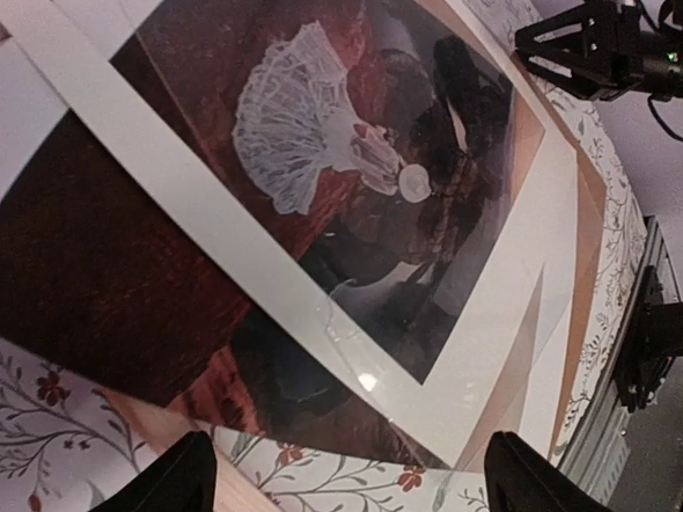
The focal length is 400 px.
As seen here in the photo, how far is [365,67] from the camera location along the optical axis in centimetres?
21.6

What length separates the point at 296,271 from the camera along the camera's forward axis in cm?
17.3

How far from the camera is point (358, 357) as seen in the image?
180 millimetres

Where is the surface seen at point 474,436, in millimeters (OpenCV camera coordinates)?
(78, 107, 209)

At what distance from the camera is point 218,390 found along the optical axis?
0.148 m

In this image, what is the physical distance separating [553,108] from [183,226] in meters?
0.359

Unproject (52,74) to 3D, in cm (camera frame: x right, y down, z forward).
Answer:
(-12.8, -8.0, 13.0)

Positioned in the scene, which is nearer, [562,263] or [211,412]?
[211,412]

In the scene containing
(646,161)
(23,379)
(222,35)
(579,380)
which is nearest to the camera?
(23,379)

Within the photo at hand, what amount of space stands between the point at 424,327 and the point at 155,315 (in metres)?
0.132

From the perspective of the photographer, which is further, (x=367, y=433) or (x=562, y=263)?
(x=562, y=263)

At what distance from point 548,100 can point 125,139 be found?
366 mm

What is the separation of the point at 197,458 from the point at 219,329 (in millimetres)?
73

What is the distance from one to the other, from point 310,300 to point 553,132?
0.291 m

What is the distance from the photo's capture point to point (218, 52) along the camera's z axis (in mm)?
171

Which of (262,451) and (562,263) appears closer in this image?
(262,451)

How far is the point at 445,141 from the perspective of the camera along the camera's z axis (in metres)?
0.236

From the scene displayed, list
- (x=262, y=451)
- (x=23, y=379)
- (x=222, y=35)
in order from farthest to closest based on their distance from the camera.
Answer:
(x=222, y=35)
(x=262, y=451)
(x=23, y=379)

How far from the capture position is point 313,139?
190 millimetres

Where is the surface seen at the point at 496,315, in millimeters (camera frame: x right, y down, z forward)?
(97, 37, 233)

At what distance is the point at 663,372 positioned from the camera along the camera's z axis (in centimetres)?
38.6

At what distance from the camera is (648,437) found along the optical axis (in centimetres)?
36.0

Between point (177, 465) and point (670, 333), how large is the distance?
1.499 feet
